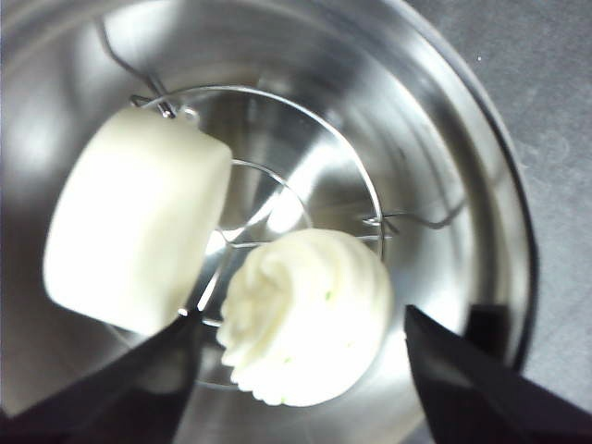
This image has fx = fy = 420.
Depth estimate for the spot at column 465, row 111, please. I need it in centimetres.
~18.0 cm

Depth estimate for the swirled dome at column 305, row 314, please. I need it in centimetres.
~11.5 cm

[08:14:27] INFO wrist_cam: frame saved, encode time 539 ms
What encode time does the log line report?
The log line reports an encode time of 539 ms.

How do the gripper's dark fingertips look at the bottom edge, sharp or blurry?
Dark and blurry

Using depth, how far is the swirled dome at column 305, row 314 from the smooth block at column 134, row 228? I need it in centimetres.
~5.0 cm

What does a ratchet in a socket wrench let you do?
It lets you keep turning a fastener in one direction without taking the wrench off between strokes.

hey which is further back, the smooth block at column 134, row 228 or the spot at column 447, row 166
the spot at column 447, row 166

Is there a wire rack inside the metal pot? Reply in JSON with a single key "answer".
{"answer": "yes"}

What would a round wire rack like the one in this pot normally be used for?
It is normally used to hold food above the bottom of a pot, for example while steaming.

